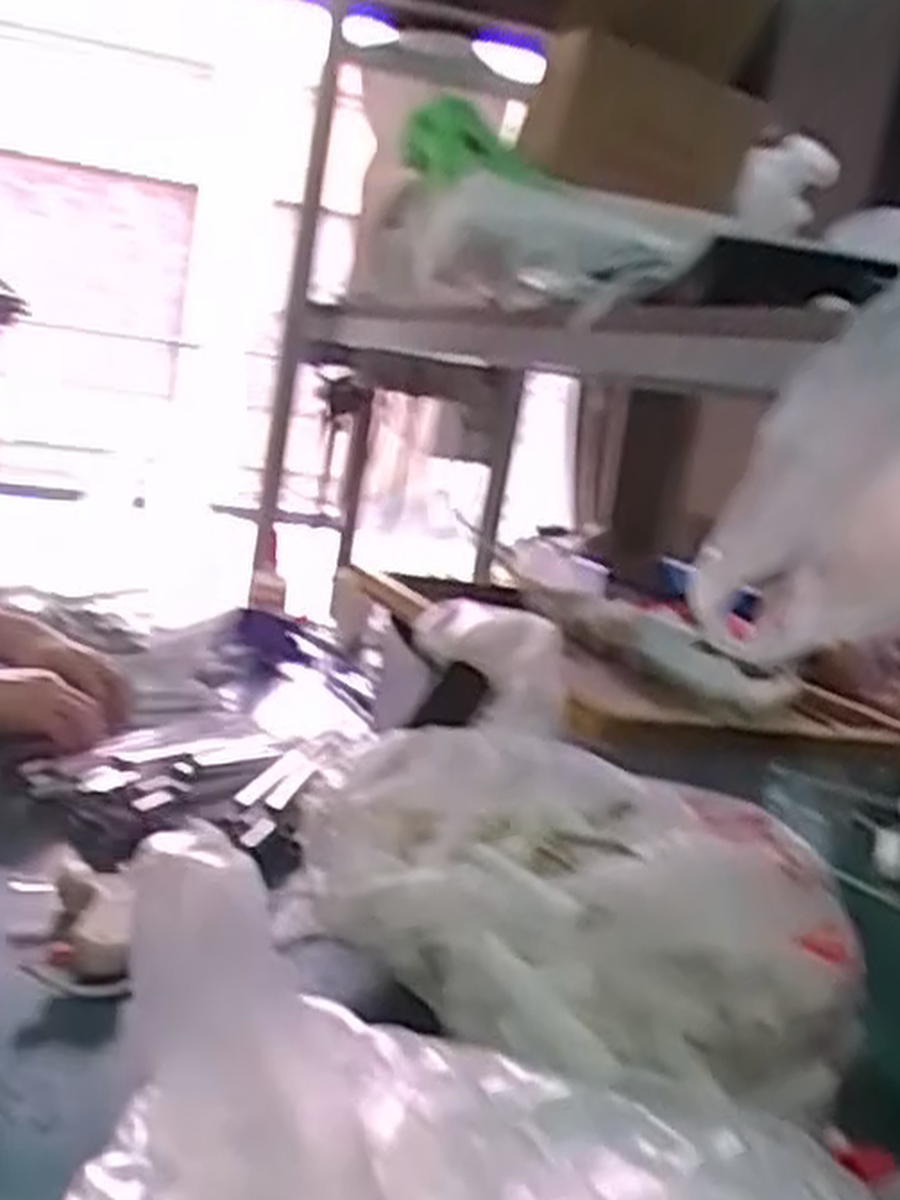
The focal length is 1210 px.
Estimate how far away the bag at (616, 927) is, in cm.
69.6
